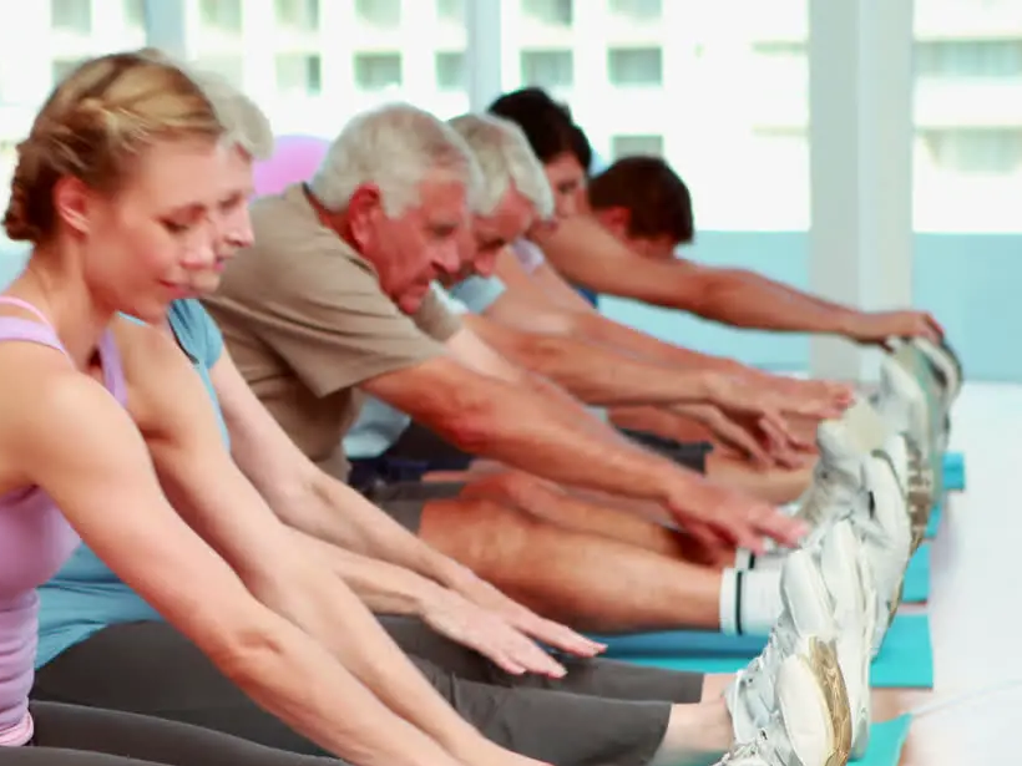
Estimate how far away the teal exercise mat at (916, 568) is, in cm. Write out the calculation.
Endpoints: (925, 541), (924, 602)
Physical size ~ 12.0 cm
Size in pixels = sqrt((925 - 924)**2 + (602 - 541)**2) = 61 px
Focal length ~ 2130 px
Depth = focal length * physical size / size in pixels = 2130 * 12.0 / 61 = 419.0 cm
